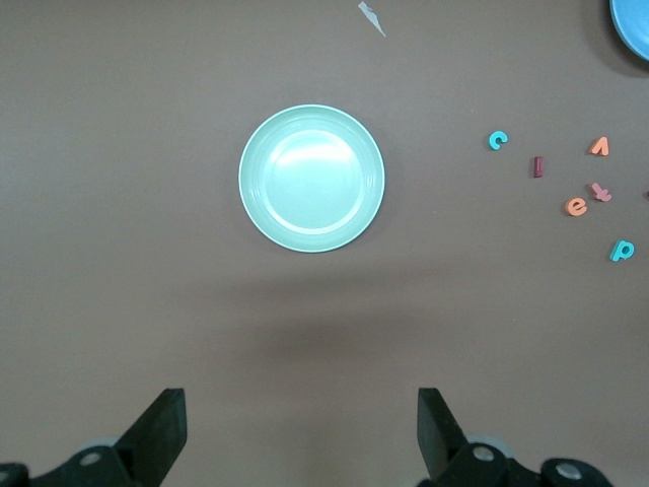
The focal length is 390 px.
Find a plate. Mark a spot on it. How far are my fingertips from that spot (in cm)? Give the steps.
Where the fingertips would meet: at (302, 396), depth ≈ 16.4 cm
Plate: at (311, 172), depth ≈ 54.7 cm
Ahead = object depth − fingertip depth = 54.7 − 16.4 = 38.3 cm
Right of the fingertips ≈ -1.2 cm
Down from the fingertips ≈ -16.7 cm
Total distance = √(ahead² + right² + down²) = √(38.3² + (-1.2)² + (-16.7)²) = 41.8 cm
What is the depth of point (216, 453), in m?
0.622
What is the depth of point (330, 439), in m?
0.617
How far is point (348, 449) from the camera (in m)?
0.619
